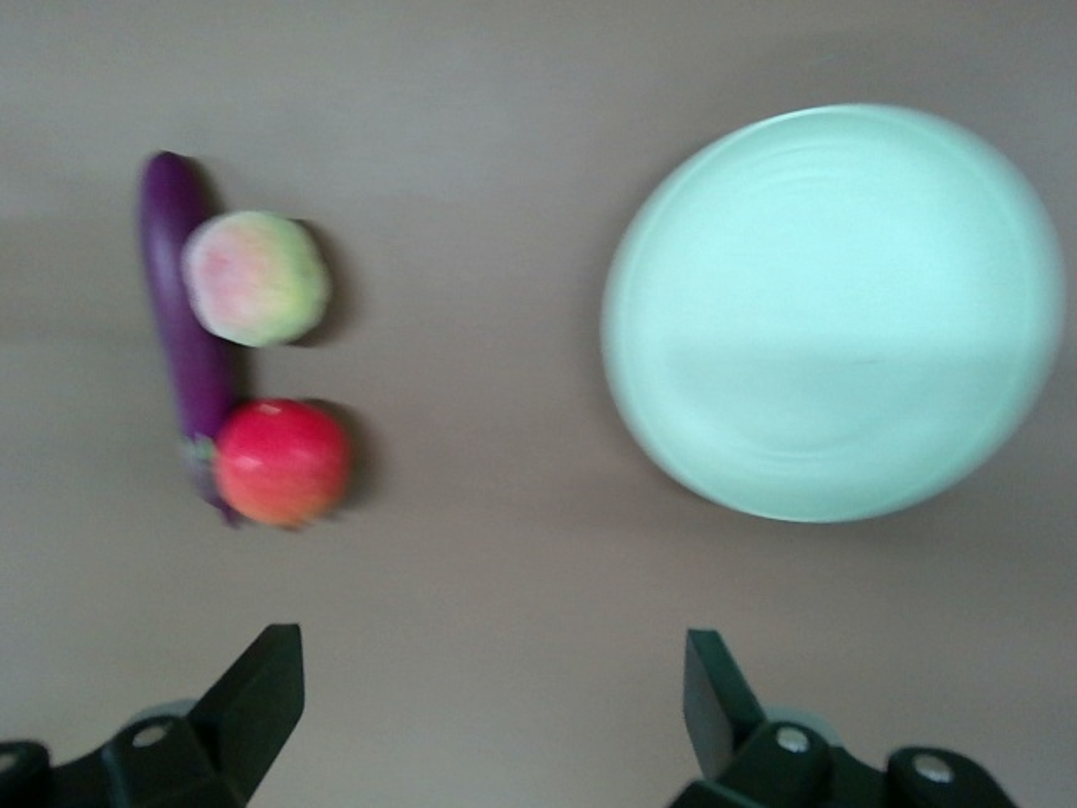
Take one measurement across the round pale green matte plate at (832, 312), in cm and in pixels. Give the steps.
Physical span: about 22.5 cm
Edges: (832, 106), (832, 520)
Span in pixels = 520 - 106 = 414 px
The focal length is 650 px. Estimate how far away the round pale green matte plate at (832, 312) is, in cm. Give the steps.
Distance from the camera = focal length * physical span / span in pixels = 650 * 22.5 / 414 = 35.3 cm
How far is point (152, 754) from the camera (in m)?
0.101
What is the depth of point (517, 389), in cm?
41.4
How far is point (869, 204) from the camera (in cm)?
34.9
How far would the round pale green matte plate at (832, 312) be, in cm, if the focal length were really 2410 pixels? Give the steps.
Distance from the camera = focal length * physical span / span in pixels = 2410 * 22.5 / 414 = 131.0 cm
